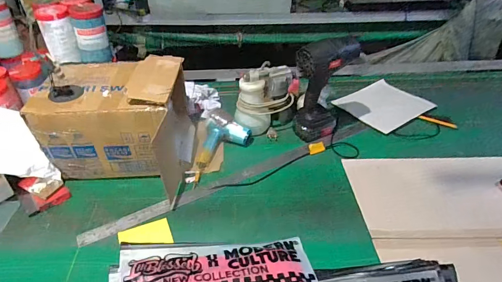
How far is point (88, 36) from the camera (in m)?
1.005
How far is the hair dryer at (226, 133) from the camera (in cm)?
92.7
